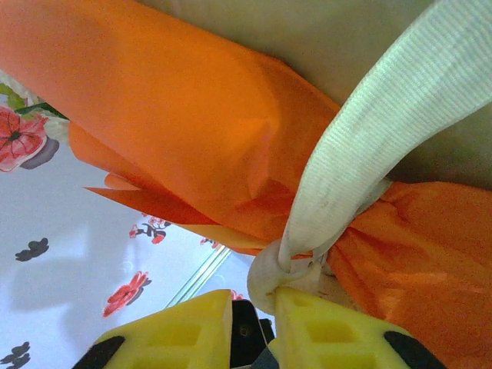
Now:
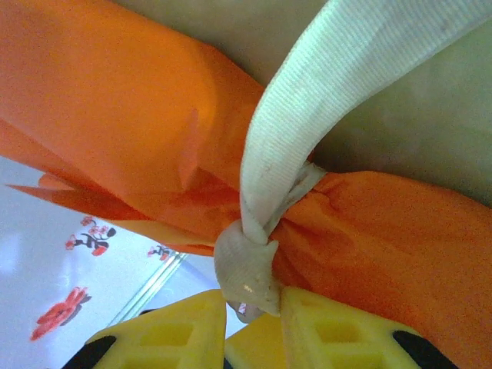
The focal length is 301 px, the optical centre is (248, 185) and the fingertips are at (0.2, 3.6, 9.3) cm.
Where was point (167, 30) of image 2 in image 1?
[227, 43]
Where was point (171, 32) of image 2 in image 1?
[231, 45]
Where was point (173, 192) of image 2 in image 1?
[242, 200]
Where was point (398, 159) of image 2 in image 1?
[473, 170]
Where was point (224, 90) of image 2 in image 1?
[290, 107]
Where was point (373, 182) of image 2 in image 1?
[444, 192]
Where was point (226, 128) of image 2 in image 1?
[294, 141]
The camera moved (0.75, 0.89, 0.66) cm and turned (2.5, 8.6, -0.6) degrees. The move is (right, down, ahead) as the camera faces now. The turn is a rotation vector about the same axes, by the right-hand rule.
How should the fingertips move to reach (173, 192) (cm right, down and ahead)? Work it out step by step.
In image 1: (242, 200)
Lens distortion: small
Corrected for the turn = (242, 200) rotated by (-2.5, -8.6, 0.6) degrees = (196, 213)
Disparity in x = 196 − 173 = 23 px
Pixels from centre = 196 − 248 = -52 px
Depth = (focal length × move right − pixels from centre × move ahead) ÷ disparity = (301 × 0.75 − (-52) × 0.66) ÷ 23 = (225.75 − (-34.32)) ÷ 23 = 260.07 ÷ 23 = 11.3 cm
Right of the camera = (x − centre x) × depth ÷ focal length = (173 − 248) × 11.3 ÷ 301 = -2.8 cm
Down from the camera = (y − centre y) × depth ÷ focal length = (192 − 185) × 11.3 ÷ 301 = 0.3 cm
From the fingertips = (right, down, depth) − fingertips = (-2.8, 0.3, 11.3) − (0.2, 3.6, 9.3) = (-3.0, -3.3, 2.0) cm
Between the fingers? no
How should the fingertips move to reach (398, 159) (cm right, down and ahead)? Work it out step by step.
In image 1: (473, 170)
Lens distortion: small
Corrected for the turn = (473, 170) rotated by (-2.5, -8.6, 0.6) degrees = (409, 186)
Disparity in y = 186 − 159 = 27 px
Pixels from centre = 186 − 185 = 1 px
Depth = (focal length × move down − pixels from centre × move ahead) ÷ disparity = (301 × 0.89 − 1 × 0.66) ÷ 27 = (267.89 − 0.66) ÷ 27 = 267.23 ÷ 27 = 9.9 cm
Right of the camera = (x − centre x) × depth ÷ focal length = (398 − 248) × 9.9 ÷ 301 = 4.9 cm
Down from the camera = (y − centre y) × depth ÷ focal length = (159 − 185) × 9.9 ÷ 301 = -0.9 cm
From the fingertips = (right, down, depth) − fingertips = (4.9, -0.9, 9.9) − (0.2, 3.6, 9.3) = (4.7, -4.5, 0.6) cm
Between the fingers? no
